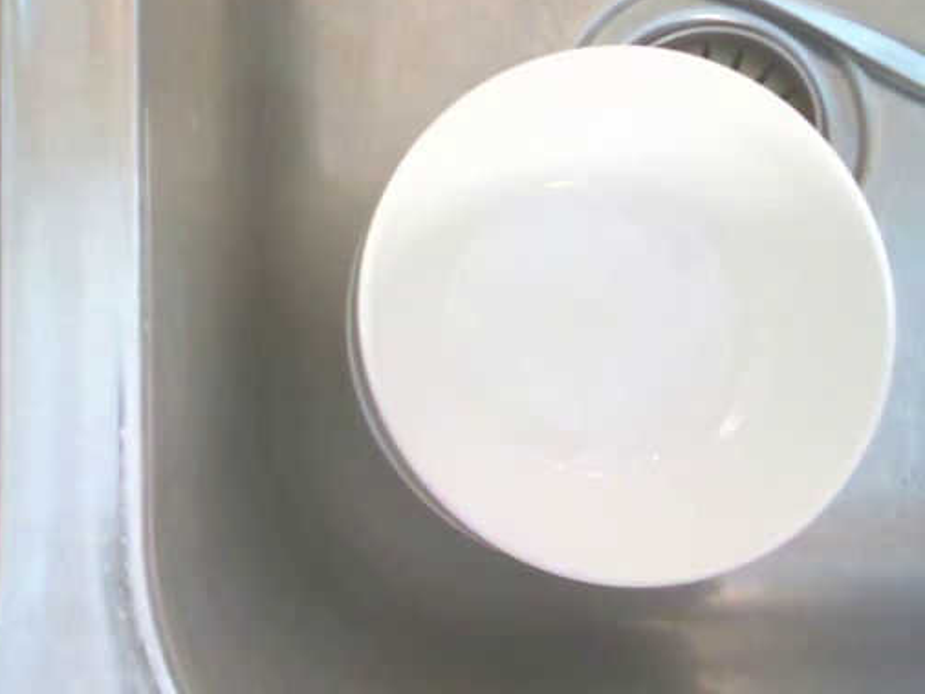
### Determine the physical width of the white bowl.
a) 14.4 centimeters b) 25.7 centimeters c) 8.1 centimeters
a

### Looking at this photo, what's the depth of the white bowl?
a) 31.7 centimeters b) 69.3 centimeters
a

